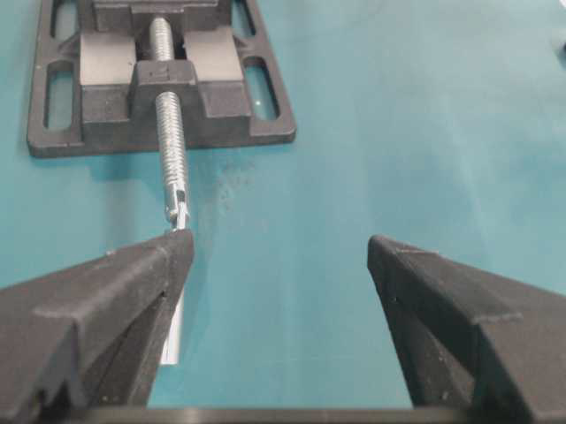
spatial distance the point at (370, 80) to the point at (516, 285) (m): 0.343
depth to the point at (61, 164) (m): 0.344
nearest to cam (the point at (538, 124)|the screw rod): screw rod
